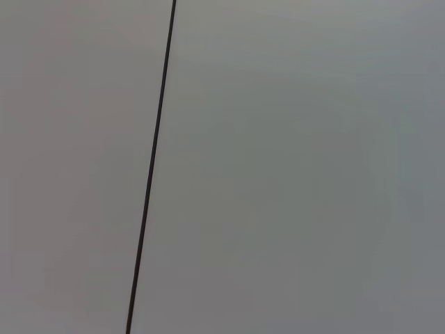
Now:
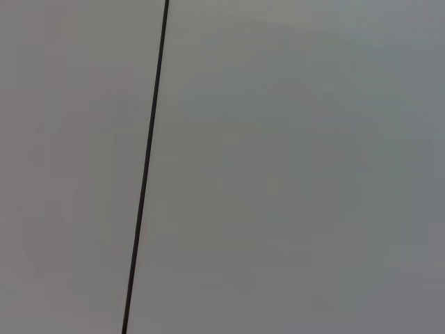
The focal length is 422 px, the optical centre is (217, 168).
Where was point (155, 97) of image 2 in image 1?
[155, 141]
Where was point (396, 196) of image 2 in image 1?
[384, 235]
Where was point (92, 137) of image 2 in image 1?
[95, 179]
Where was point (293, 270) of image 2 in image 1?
[286, 307]
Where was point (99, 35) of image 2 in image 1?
[104, 85]
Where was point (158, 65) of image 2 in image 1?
[158, 112]
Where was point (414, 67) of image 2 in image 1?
[397, 113]
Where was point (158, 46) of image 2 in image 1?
[159, 95]
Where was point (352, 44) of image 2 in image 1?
[339, 92]
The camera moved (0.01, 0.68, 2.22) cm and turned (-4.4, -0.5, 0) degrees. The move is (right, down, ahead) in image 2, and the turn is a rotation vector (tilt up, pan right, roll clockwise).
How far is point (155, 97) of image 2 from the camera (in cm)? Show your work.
Match in image 1: (155, 141)
Lens distortion: small
Without the rotation = (155, 141) rotated by (4.4, 0.5, 0) degrees = (158, 108)
Parallax in y = 108 - 97 = 11 px
Pixels from centre = 108 - 168 = -60 px
Depth = (focal length × move down - pixels from centre × move ahead) / parallax = (422 × 0.68 - (-60) × 2.22) / 11 = (286.96 - (-133.2)) / 11 = 420.16 / 11 = 38.2 cm
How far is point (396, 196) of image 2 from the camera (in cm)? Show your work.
Match in image 1: (384, 235)
Lens distortion: small
Without the rotation = (384, 235) rotated by (4.4, 0.5, 0) degrees = (387, 202)
Parallax in x = 387 - 396 = -9 px, too small to triangulate
Depth ≈ 39.3 cm
